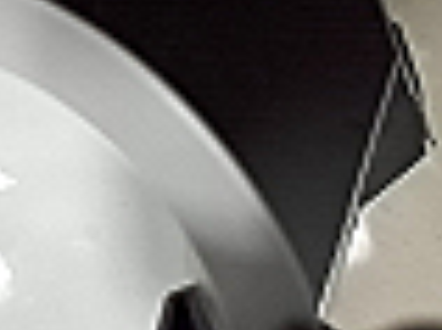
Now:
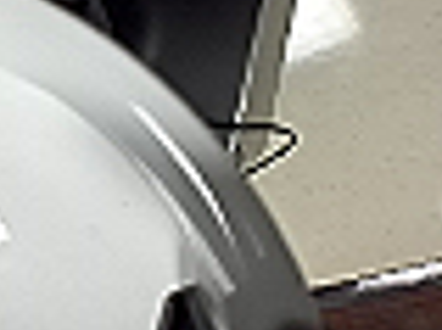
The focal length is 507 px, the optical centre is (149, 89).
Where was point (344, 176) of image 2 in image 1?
out of view
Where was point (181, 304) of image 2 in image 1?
on the gripper
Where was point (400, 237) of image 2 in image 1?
out of view
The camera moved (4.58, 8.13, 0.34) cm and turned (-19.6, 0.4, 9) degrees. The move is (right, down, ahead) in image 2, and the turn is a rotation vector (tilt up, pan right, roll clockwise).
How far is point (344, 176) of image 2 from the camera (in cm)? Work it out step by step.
Same point in image 1: out of view, so can't triangulate
Depth by eye: about 73.7 cm
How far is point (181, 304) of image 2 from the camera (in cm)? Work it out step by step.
Same point in image 1: it moves with the camera, so can't triangulate
Depth by eye: about 10.6 cm
